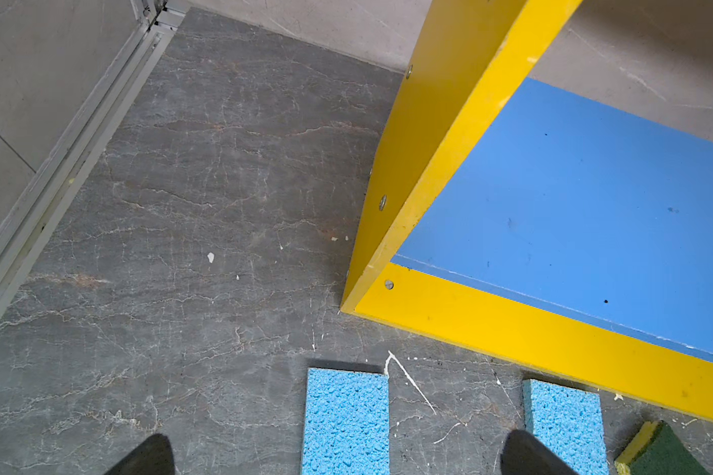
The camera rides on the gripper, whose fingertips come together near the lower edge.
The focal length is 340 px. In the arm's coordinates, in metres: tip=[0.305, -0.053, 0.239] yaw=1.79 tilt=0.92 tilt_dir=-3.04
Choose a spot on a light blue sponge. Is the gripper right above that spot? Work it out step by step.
Light blue sponge: pixel (344, 455)
Going straight down, the gripper lands at: (296, 442)
Gap right in the picture ≈ 0.041 m
Gap up in the picture ≈ -0.009 m
Picture right, in the arm's axes = (cos(yaw), sin(yaw)) = (cos(1.79), sin(1.79)) = (-0.217, 0.976)
Picture up, in the arm's axes = (-sin(yaw), cos(yaw)) = (-0.976, -0.217)
Move = gap right × picture right + gap up × picture up = 0.041 × (-0.217, 0.976) + (-0.009) × (-0.976, -0.217) = (0.000, 0.042) m
New position = tip + move = (0.305, -0.053) + (0.000, 0.042) = (0.305, -0.011) m
Length of the move = √(0.000² + 0.042²) = 0.042 m
Lined up (within 0.02 m)? 0.042 ≥ 0.02, so no
